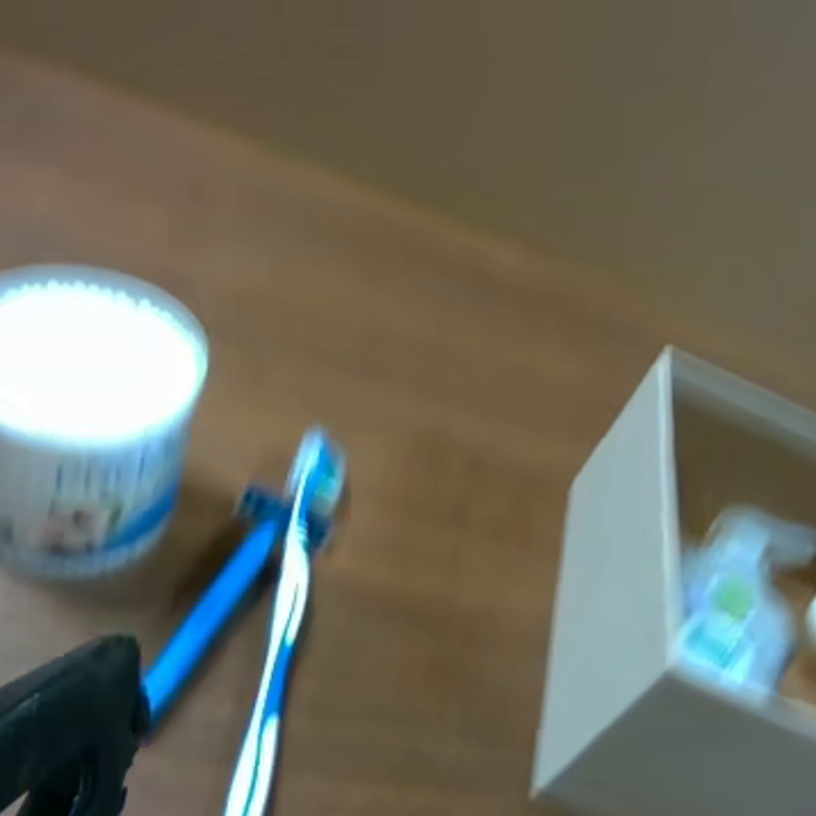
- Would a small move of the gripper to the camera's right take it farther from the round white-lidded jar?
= yes
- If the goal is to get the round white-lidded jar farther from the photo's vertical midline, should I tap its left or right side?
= right
